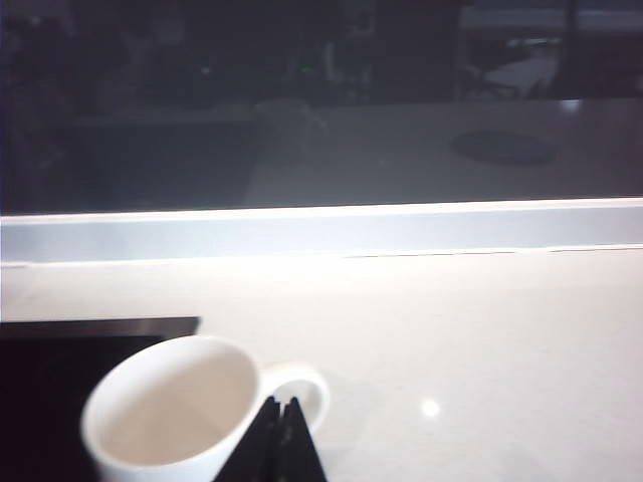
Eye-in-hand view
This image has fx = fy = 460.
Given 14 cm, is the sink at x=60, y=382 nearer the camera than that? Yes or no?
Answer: no
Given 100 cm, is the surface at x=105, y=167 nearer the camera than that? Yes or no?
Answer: yes
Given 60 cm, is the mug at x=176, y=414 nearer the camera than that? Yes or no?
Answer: yes
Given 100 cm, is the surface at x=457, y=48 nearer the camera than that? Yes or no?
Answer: yes
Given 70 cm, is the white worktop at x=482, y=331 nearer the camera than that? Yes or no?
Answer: yes
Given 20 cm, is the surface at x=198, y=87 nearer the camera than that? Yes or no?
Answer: no
